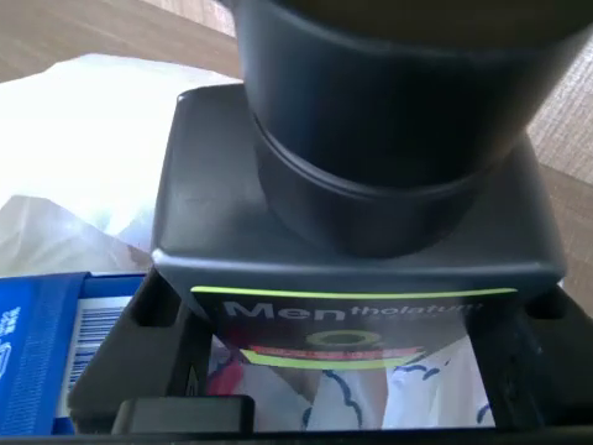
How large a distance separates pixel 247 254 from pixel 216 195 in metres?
0.012

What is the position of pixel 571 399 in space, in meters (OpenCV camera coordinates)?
(0.046, 0.030, 0.067)

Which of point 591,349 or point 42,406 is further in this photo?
point 42,406

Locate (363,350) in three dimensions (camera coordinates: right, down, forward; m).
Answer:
(0.018, 0.034, 0.107)

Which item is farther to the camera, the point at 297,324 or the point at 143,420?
the point at 297,324

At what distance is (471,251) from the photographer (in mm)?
65

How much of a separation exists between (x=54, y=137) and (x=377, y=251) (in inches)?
6.12

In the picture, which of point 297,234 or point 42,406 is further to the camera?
point 42,406

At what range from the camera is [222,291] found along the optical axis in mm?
71

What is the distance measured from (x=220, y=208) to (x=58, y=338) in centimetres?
8.1

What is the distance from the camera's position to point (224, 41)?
12.22 inches

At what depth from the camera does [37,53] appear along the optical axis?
11.86 inches

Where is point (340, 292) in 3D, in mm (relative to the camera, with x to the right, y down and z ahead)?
(8, 12, 70)

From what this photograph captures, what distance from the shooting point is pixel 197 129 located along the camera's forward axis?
74mm

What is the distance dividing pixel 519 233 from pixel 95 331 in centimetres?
11.7

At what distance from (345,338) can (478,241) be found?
0.139 feet

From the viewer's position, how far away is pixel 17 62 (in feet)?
0.965

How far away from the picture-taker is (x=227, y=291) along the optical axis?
71mm

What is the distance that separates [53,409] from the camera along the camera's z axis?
0.104 m

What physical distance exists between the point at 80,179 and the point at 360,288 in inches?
5.51

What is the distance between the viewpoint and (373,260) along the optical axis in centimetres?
6.5
